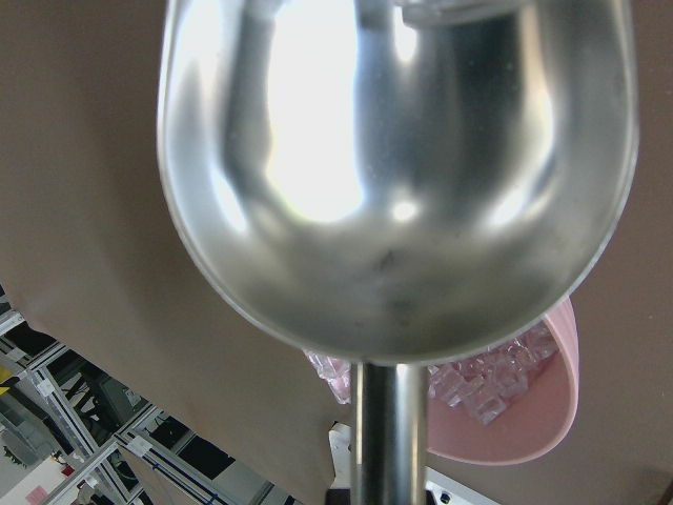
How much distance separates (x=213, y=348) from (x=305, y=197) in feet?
1.98

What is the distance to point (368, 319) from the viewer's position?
0.13 meters

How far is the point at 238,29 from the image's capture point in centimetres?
14.0

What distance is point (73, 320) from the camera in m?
1.03

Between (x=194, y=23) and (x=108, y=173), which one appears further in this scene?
(x=108, y=173)

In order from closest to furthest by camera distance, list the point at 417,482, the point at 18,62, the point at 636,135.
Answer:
the point at 417,482 < the point at 636,135 < the point at 18,62

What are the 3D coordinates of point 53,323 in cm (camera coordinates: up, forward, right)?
(-17.0, 113.6, -66.6)

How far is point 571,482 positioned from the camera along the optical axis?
1.416 ft

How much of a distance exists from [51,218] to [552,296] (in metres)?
0.84

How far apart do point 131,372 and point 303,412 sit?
0.51 meters

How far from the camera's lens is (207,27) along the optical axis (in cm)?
13.8

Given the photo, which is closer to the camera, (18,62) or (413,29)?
(413,29)

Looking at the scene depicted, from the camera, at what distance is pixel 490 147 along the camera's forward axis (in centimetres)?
14.8

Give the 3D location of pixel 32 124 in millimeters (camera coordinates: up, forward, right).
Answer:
(168, 643, -406)

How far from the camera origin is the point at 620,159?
13.4 centimetres

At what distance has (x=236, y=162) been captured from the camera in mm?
143

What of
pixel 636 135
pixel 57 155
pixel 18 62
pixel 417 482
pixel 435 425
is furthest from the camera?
pixel 57 155

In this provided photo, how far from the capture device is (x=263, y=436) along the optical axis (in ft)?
2.58

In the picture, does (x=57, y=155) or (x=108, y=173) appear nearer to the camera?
(x=108, y=173)

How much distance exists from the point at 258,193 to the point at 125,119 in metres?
0.44

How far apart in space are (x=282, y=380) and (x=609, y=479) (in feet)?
1.25

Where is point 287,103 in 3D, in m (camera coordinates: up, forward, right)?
(0.045, 0.150, -0.015)

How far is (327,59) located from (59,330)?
1.21 m
